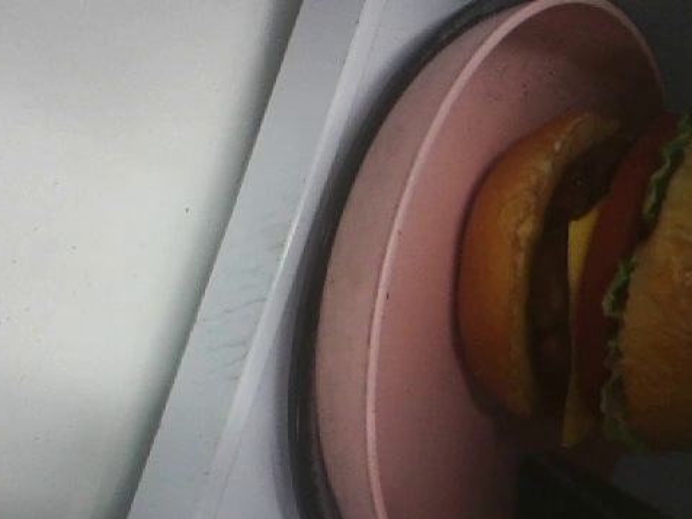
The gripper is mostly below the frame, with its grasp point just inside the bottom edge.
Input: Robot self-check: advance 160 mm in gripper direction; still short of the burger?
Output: No
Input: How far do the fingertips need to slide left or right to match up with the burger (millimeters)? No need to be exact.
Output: 100 mm right
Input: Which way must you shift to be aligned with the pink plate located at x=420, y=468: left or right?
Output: Right
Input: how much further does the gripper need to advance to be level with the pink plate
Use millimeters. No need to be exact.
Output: About 116 mm
